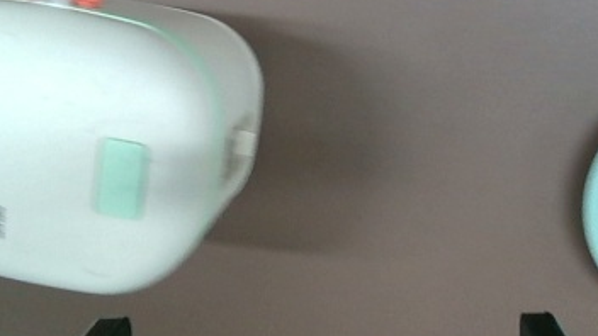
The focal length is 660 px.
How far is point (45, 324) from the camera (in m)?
0.575
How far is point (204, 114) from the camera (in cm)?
36.8
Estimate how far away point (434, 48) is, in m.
0.512
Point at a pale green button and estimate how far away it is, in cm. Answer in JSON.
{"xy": [123, 160], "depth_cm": 35.3}
